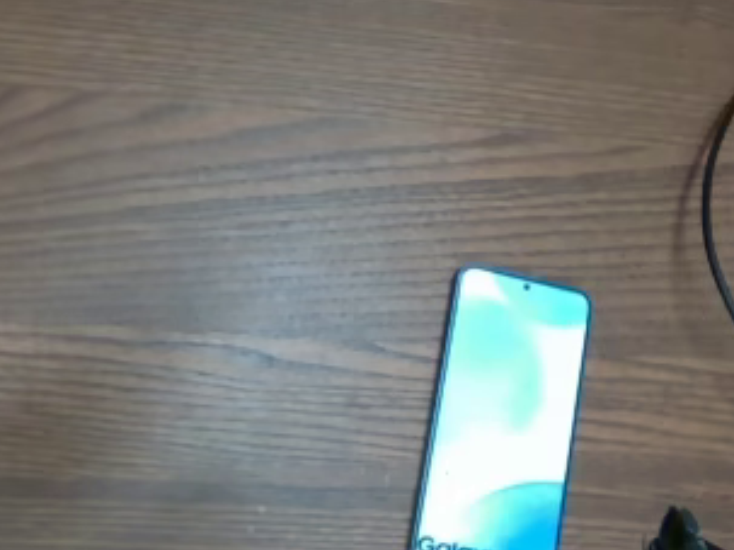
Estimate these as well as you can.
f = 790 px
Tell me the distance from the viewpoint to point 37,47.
39 centimeters
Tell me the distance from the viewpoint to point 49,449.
36 centimeters
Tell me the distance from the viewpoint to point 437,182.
43 centimeters
